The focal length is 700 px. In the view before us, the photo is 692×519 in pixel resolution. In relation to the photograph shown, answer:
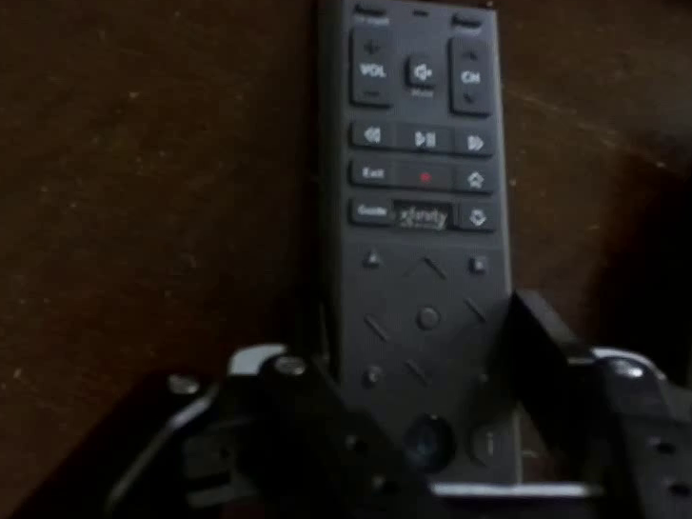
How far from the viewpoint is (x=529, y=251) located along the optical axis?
0.630ft

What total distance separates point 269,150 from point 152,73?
0.114 feet

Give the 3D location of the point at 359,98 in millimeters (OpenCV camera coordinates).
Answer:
(3, -37, 162)

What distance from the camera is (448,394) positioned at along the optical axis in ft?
0.514

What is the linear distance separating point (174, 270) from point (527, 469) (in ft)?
0.338

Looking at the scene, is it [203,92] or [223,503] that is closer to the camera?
[223,503]

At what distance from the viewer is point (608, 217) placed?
0.653 feet

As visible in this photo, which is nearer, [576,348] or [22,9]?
[576,348]

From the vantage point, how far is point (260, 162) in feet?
0.573

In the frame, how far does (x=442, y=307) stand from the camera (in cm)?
16.0

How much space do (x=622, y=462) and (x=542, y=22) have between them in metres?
0.139

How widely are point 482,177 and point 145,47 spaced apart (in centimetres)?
8.8

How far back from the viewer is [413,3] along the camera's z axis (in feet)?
0.559

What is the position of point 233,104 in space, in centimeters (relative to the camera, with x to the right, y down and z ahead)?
(-2.8, -3.9, 17.4)

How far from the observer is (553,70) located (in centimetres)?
19.8

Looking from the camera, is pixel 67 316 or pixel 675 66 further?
pixel 675 66

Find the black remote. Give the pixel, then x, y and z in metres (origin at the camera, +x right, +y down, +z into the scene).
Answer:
[423, 139], at (0.018, -0.028, 0.164)

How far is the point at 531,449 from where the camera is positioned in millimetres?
185
